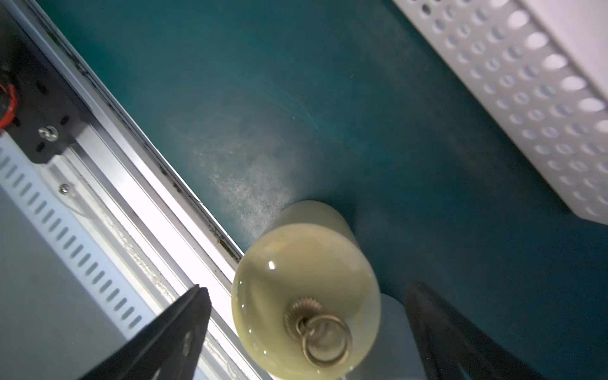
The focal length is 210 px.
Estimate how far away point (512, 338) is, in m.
0.196
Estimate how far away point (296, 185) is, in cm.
19.8
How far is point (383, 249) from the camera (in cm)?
19.8
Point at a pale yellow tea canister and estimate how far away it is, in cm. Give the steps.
Location: (306, 264)
Edges: (237, 335), (368, 261)
Apparent size = sqrt((368 - 237)^2 + (335 - 261)^2) = 150 px
Actual size ≈ 7.8 cm
Depth = focal length * actual size / apparent size = 210 * 7.8 / 150 = 10.9 cm
